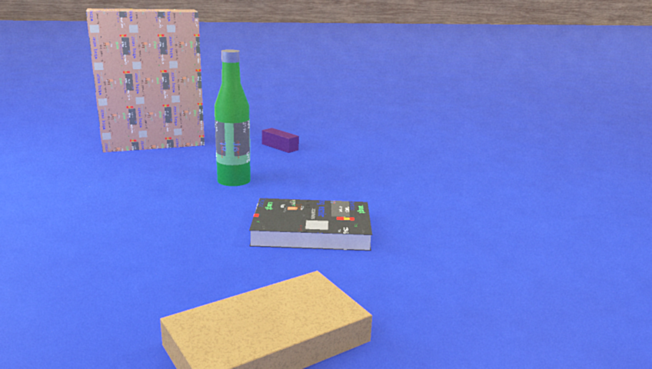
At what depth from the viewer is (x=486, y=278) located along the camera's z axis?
72.0cm

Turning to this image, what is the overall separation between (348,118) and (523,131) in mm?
440

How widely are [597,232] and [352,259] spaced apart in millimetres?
398

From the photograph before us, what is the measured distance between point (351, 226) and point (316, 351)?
0.269 meters

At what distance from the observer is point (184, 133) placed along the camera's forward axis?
3.859 ft

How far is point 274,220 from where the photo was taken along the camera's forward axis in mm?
803

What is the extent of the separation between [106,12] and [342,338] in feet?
2.632

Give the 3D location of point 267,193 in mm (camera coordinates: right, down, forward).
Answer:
(-100, 15, 963)

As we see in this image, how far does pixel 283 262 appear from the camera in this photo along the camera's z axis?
0.741 metres

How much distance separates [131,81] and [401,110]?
0.751 metres

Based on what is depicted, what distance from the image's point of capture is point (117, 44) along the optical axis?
1.072 m

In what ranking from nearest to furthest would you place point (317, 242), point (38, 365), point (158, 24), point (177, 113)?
point (38, 365) → point (317, 242) → point (158, 24) → point (177, 113)

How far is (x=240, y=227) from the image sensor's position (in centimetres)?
83.6

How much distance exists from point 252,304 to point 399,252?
0.862ft

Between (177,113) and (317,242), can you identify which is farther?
(177,113)

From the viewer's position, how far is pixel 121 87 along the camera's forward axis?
3.616 ft

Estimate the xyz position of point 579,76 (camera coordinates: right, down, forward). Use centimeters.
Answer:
(99.1, -42.3, 218.7)

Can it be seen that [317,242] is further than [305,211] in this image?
No

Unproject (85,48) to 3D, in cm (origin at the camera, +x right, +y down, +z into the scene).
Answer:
(-104.1, -58.8, 242.2)

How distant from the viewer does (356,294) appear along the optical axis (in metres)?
0.675

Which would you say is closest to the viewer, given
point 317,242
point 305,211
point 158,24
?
point 317,242

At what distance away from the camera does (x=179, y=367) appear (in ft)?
1.738

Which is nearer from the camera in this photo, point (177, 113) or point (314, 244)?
point (314, 244)
